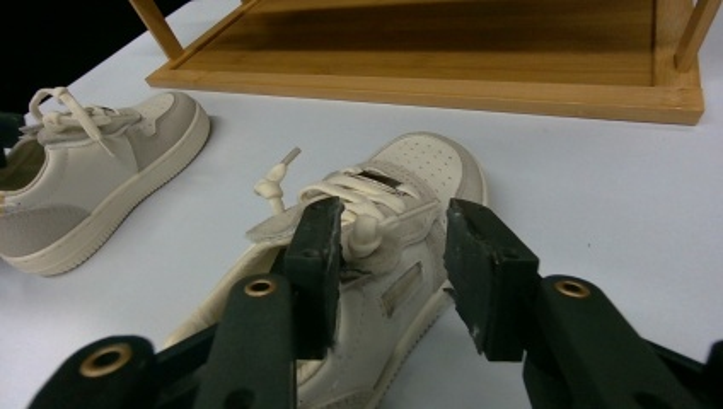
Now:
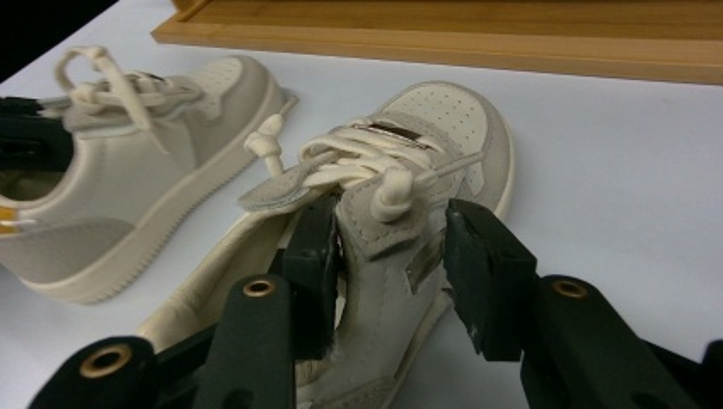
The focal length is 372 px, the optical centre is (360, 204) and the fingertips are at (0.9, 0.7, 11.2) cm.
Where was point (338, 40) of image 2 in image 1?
[299, 84]
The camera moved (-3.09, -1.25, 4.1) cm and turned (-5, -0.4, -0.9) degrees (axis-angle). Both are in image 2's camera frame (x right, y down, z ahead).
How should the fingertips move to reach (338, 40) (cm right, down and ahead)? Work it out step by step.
Match in image 1: (299, 84)
Lens distortion: small
With the camera's turn undone = (299, 84) rotated by (5, 0.4, 0.9) degrees = (302, 46)
Disparity in x = 302 - 338 = -36 px
Pixels from centre = 302 - 360 = -58 px
Depth = (focal length * move right - pixels from centre * move ahead) / disparity = (372 * (-3.09) - (-58) * 4.1) / (-36) = (-1149.48 - (-237.8)) / (-36) = -911.68 / (-36) = 25.3 cm
Right of the camera = (x - centre x) * depth / focal length = (338 - 360) * 25.3 / 372 = -1.5 cm
Down from the camera = (y - centre y) * depth / focal length = (40 - 204) * 25.3 / 372 = -11.2 cm
Offset = (right, down, depth) - fingertips = (-1.5, -11.2, 25.3) - (0.9, 0.7, 11.2) = (-2.4, -11.9, 14.1) cm
Would closing now pinch that exact spot? no
